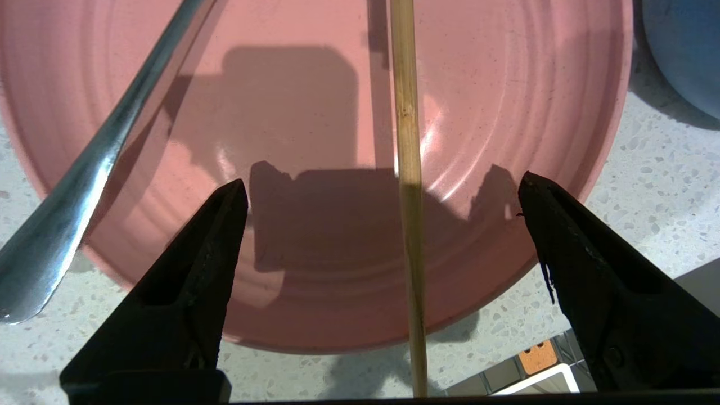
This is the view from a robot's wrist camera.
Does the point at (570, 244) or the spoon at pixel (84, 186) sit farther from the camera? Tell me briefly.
The spoon at pixel (84, 186) is the farther one.
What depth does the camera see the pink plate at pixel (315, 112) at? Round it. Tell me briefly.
It's about 0.15 m away.
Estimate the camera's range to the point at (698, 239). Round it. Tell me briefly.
Close to 0.16 m.
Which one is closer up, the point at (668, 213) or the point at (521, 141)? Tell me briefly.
The point at (521, 141) is nearer.
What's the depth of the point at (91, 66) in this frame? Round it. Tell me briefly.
Maybe 0.14 m.
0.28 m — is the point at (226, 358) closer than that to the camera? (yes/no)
yes
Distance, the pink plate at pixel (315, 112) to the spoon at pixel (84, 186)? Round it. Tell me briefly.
Around 0.08 m.
